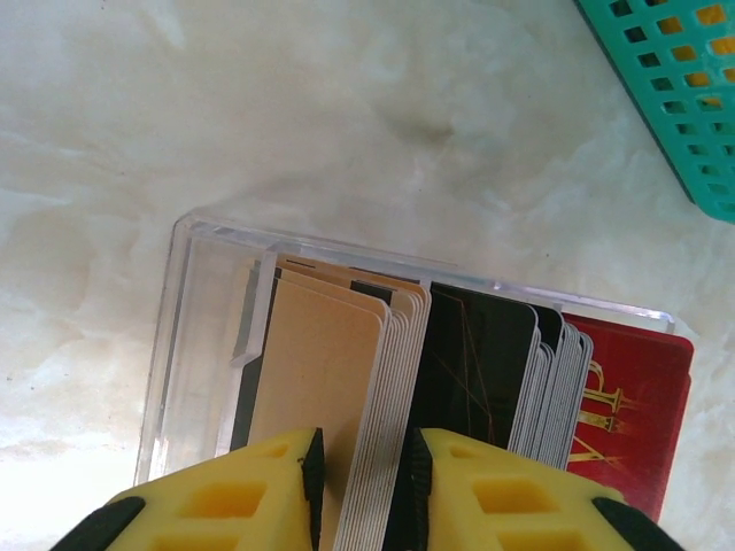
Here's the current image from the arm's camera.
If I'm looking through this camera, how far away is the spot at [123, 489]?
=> Around 5.0 inches.
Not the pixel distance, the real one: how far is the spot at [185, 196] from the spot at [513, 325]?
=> roughly 3.6 inches
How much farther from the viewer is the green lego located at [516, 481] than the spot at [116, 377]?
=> This image doesn't seem to have a green lego in it.
